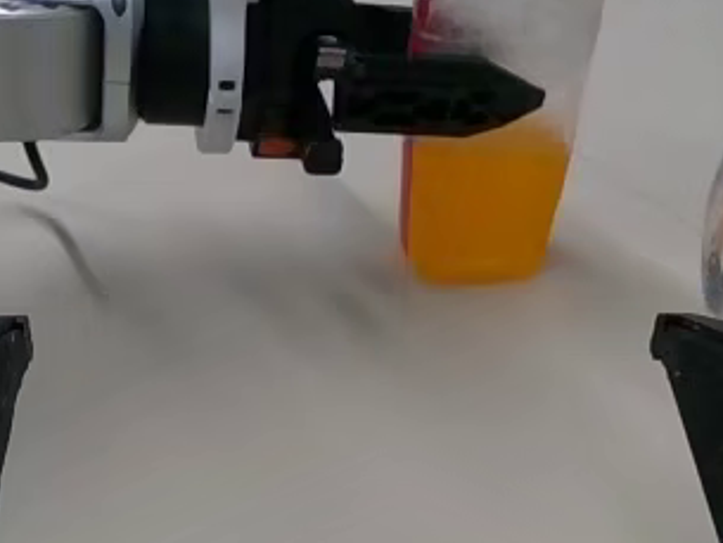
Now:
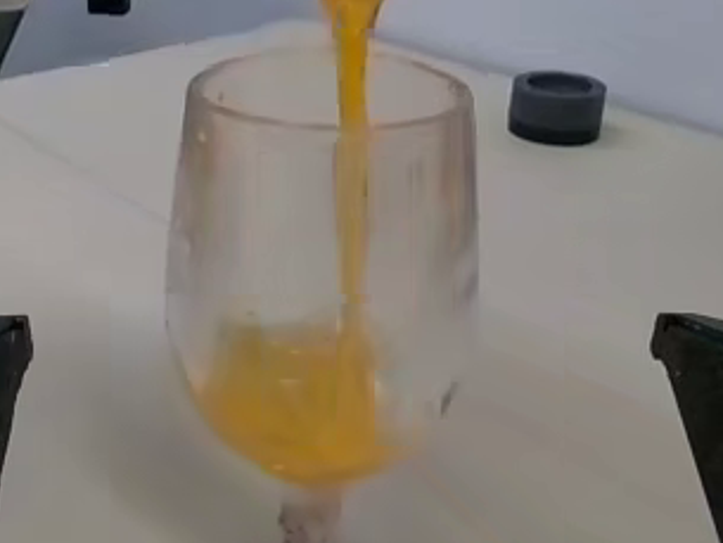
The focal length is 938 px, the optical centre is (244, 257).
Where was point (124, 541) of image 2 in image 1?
[479, 454]
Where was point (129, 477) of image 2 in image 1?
[484, 388]
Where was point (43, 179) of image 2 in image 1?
hidden
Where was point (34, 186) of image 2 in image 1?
hidden
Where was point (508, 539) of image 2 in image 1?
out of view
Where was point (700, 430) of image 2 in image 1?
on the gripper
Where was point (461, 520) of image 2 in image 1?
out of view
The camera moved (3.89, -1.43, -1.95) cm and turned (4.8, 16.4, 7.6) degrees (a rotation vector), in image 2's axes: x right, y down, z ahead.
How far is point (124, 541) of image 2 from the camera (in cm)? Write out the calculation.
In image 1: (479, 454)
Lens distortion: small
Without the rotation = (479, 454) rotated by (-4.8, -16.4, -7.6) degrees = (237, 515)
Disparity in x = 237 − 124 = 113 px
Pixels from centre = 237 − 244 = -7 px
Depth = (focal length × move right − pixels from centre × move ahead) / disparity = (938 × 3.89 − (-7) × (-1.95)) / 113 = (3648.82 − 13.65) / 113 = 3635.17 / 113 = 32.2 cm
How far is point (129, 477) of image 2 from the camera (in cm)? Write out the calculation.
In image 1: (484, 388)
Lens distortion: small
Without the rotation = (484, 388) rotated by (-4.8, -16.4, -7.6) degrees = (232, 449)
Disparity in x = 232 − 129 = 103 px
Pixels from centre = 232 − 244 = -12 px
Depth = (focal length × move right − pixels from centre × move ahead) / disparity = (938 × 3.89 − (-12) × (-1.95)) / 103 = (3648.82 − 23.4) / 103 = 3625.42 / 103 = 35.2 cm
